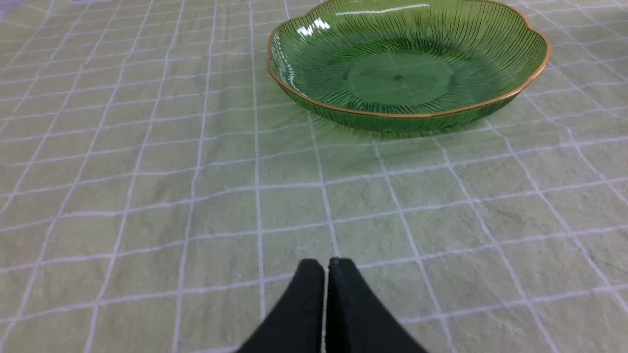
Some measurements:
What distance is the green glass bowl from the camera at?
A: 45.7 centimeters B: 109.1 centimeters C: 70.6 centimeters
A
